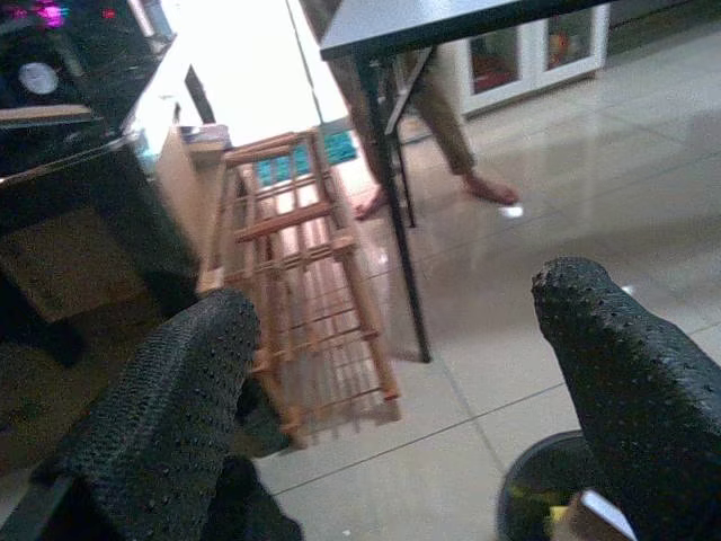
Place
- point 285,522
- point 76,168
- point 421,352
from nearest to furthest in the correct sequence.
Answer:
point 76,168 < point 285,522 < point 421,352

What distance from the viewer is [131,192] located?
598mm

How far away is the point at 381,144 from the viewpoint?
765 millimetres

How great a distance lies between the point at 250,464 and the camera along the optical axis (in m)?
0.709

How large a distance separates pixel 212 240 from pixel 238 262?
7.4 cm

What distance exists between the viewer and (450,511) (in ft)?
2.673

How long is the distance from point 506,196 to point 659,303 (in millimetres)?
591

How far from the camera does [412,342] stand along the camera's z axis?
1.137m

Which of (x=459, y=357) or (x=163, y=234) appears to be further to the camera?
(x=459, y=357)

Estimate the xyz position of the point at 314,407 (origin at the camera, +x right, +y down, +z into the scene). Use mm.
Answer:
(-114, 308, 1040)

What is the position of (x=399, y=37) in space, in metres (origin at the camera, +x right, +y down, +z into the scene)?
(0.044, -0.305, 0.602)

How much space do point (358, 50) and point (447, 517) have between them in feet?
2.523

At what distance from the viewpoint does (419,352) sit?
1.066m

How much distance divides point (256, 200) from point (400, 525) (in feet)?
2.143

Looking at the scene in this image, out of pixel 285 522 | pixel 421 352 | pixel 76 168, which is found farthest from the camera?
pixel 421 352

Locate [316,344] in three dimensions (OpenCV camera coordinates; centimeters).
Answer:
(-8.8, 13.1, 82.1)

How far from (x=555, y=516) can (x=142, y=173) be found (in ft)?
2.425

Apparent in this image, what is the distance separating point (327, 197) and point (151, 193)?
31.4 centimetres

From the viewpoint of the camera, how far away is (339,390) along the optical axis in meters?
1.068

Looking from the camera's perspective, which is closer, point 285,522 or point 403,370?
point 285,522

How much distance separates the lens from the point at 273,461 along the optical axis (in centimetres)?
96.0

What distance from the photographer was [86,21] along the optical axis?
94.1cm

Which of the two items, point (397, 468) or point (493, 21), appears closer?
point (493, 21)
